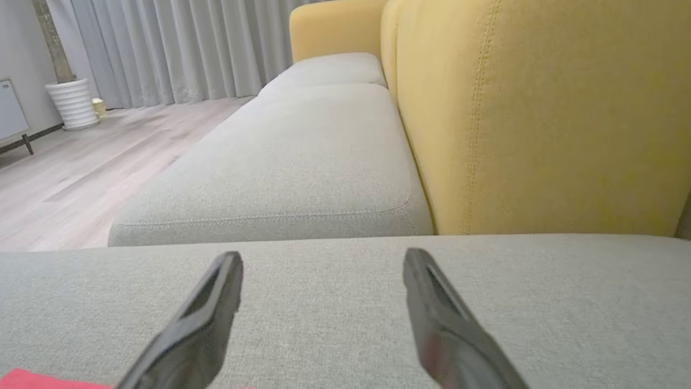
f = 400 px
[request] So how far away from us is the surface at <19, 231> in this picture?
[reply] about 57.0 inches
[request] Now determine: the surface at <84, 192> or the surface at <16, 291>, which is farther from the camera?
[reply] the surface at <84, 192>
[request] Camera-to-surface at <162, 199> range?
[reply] about 27.1 inches
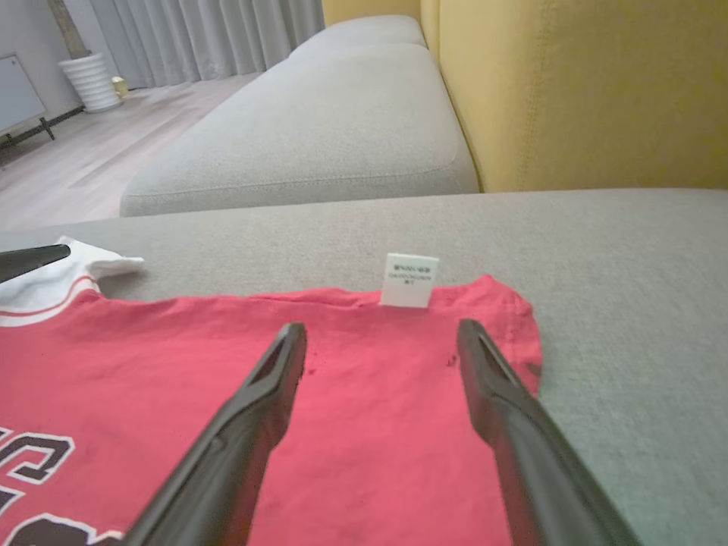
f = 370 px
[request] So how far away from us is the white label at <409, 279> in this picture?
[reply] about 7.5 inches
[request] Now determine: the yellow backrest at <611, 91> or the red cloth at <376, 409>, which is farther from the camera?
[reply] the yellow backrest
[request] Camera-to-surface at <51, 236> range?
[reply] about 15.9 inches
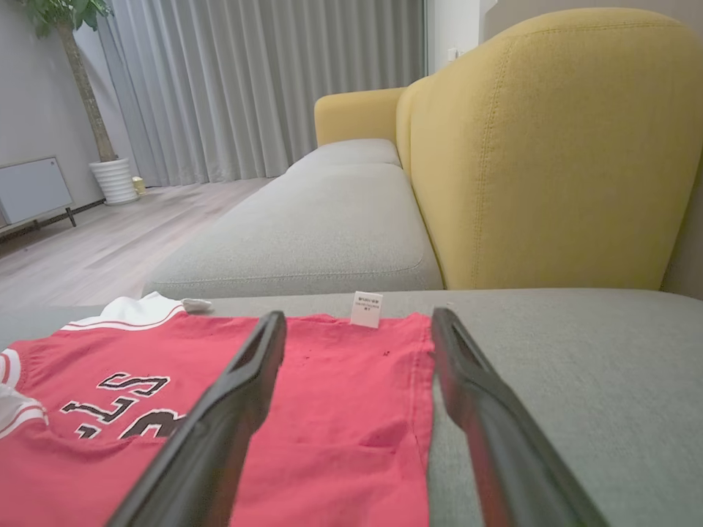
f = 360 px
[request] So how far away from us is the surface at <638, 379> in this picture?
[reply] about 10.5 inches
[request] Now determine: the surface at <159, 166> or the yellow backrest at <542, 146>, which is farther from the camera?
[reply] the surface at <159, 166>
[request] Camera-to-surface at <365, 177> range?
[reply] about 48.4 inches
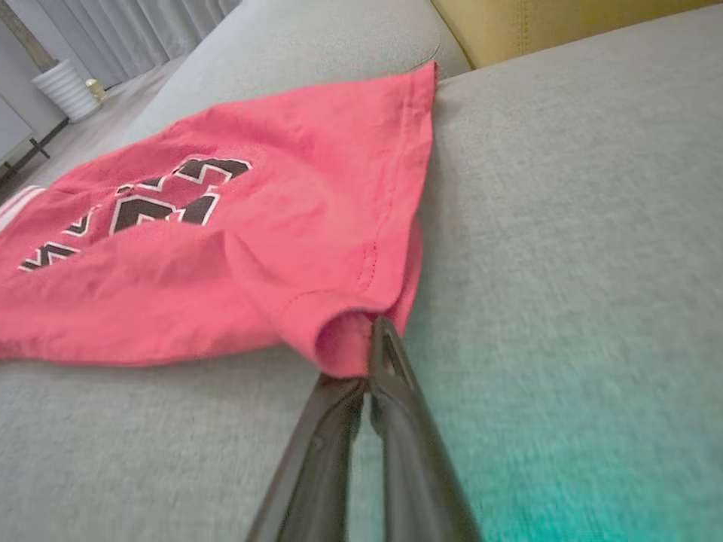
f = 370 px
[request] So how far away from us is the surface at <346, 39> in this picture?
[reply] about 20.0 inches
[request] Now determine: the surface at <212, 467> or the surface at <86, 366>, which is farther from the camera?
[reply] the surface at <86, 366>
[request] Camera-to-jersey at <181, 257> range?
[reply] about 6.8 inches
